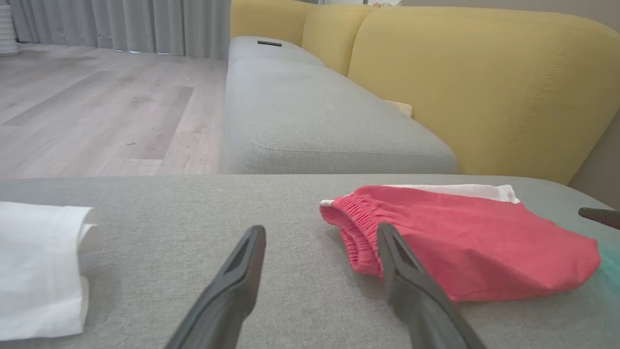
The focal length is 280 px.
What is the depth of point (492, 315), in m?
0.23
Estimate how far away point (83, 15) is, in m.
2.72
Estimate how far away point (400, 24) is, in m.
1.08
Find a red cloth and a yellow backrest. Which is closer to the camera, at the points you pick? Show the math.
Red cloth: pixel (490, 232), depth ≈ 29.3 cm
Yellow backrest: pixel (511, 77), depth ≈ 63.3 cm
Comparison: 29.3 < 63.3
Answer: red cloth
